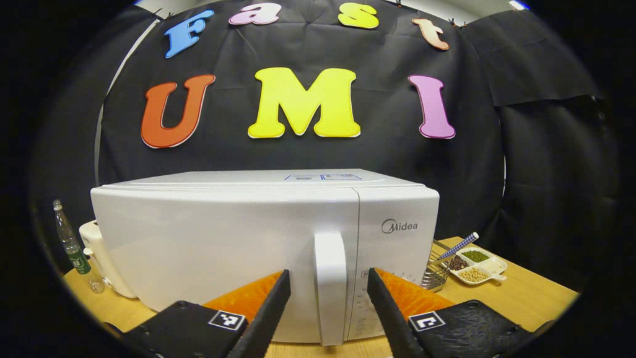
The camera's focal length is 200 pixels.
> Out of the surface at 201,101 and the surface at 233,232, which is closer in?
The surface at 233,232
> What's the camera depth reading for the surface at 258,286 (centimetres)?
Roughly 11.0cm
> Check whether the distance from the camera to the surface at 282,199 is below 8cm. Answer yes or no.
No
